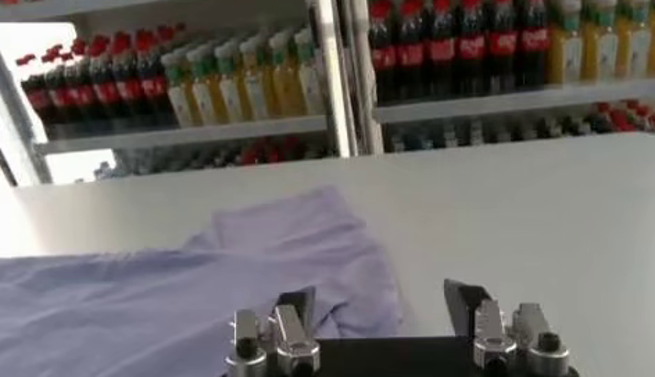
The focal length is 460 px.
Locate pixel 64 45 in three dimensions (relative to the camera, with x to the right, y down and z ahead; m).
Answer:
(-0.795, -0.436, 1.484)

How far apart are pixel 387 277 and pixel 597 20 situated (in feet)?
3.002

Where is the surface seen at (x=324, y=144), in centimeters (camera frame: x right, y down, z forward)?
(-0.7, -13.1, 140.8)

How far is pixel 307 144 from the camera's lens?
1.413m

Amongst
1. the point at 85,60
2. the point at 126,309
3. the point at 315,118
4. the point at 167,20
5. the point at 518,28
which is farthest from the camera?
the point at 167,20

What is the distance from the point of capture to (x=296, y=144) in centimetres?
138.6

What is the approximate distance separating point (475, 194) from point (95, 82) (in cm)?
114.5

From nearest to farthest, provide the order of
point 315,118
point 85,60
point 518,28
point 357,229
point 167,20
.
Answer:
point 357,229
point 518,28
point 315,118
point 85,60
point 167,20

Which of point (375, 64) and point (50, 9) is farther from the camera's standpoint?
point (50, 9)

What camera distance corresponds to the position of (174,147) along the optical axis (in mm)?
1572

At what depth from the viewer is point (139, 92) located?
1285 mm

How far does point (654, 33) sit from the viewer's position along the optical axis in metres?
0.954

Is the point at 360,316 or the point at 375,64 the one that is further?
the point at 375,64

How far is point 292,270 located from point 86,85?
1.131 meters

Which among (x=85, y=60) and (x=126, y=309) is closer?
(x=126, y=309)

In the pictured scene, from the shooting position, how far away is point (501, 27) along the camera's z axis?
3.354 ft

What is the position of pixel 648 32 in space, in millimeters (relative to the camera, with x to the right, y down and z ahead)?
(704, -343, 947)

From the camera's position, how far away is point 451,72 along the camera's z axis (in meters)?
1.094

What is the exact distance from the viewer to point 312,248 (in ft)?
1.518

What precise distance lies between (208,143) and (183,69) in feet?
1.101

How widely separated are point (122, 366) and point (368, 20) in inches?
37.29

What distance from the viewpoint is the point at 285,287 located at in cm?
41.1

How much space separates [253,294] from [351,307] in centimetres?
9.4
